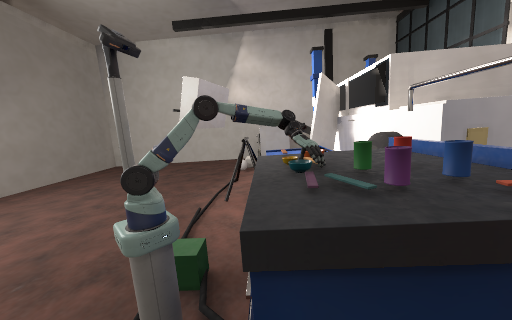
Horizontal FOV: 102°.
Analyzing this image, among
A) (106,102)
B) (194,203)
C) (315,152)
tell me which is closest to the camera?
(315,152)

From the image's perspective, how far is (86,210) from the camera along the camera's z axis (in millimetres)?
3414

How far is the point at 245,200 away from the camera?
11.030 feet

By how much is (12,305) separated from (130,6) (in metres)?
6.488

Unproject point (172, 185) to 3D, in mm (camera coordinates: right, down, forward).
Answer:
(-1847, 564, 4642)

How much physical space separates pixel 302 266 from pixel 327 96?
10.587 ft

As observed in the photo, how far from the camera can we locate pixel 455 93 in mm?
2100

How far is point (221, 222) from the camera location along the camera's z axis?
2.629 m

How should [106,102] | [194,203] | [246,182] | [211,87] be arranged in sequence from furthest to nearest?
[106,102], [246,182], [211,87], [194,203]

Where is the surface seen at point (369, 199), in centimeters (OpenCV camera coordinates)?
(28.7, 10.0, 53.1)

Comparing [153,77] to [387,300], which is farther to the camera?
[153,77]

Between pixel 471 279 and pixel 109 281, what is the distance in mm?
2190

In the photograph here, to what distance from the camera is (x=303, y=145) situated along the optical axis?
35.63 inches

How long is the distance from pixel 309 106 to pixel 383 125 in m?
5.637

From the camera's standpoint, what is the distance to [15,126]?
4.975 metres

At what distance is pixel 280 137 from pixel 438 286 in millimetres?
5750

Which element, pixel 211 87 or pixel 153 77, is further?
pixel 153 77

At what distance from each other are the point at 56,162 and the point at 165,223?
23.837 ft

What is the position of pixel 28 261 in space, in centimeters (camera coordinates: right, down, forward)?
(-223.8, 99.9, 206.4)

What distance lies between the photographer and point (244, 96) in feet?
24.844

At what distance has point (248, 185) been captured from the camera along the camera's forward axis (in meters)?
4.217

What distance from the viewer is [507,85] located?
2.067m

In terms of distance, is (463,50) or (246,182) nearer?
(463,50)
